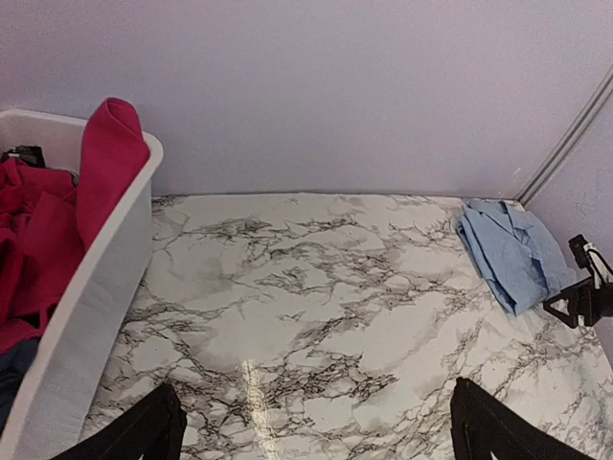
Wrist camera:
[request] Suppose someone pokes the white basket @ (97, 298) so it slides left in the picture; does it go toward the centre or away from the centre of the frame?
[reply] away from the centre
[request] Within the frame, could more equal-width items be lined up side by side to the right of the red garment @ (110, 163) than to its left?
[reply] yes
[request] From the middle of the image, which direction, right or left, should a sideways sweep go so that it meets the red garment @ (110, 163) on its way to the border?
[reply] left
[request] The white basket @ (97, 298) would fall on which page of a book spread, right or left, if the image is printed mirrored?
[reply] right
